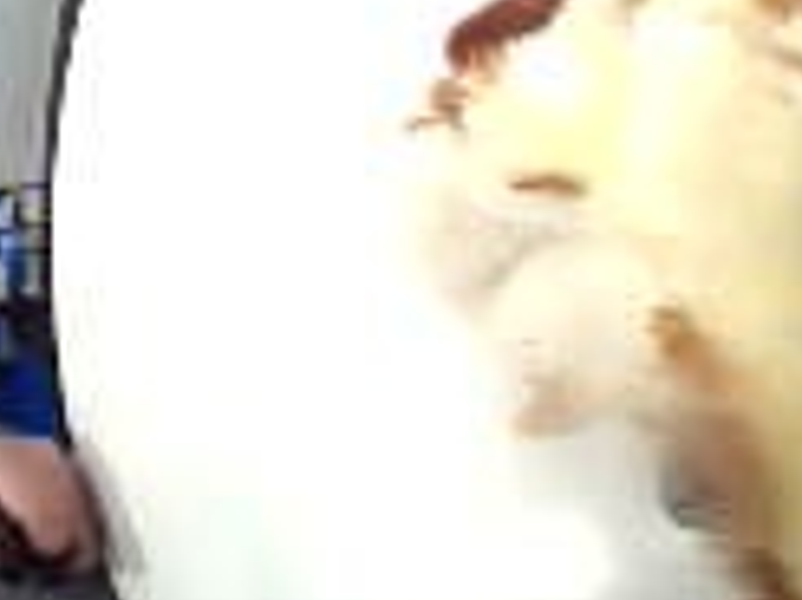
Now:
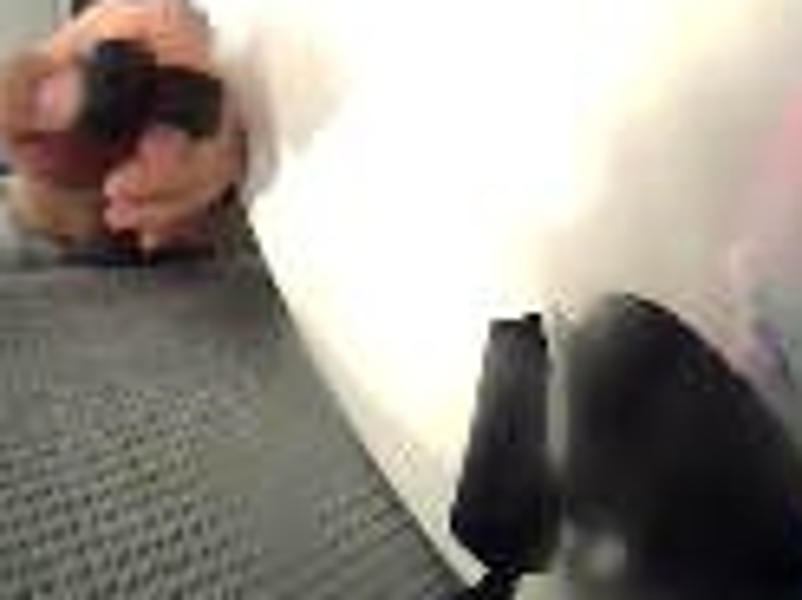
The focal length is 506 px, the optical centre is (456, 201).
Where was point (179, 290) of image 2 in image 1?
[80, 596]
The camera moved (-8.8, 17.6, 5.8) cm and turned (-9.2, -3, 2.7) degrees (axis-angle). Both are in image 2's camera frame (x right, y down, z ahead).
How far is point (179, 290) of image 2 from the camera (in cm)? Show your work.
Same point in image 1: (80, 596)
Lens distortion: too large to triangulate
Depth by eye ≈ 19.5 cm
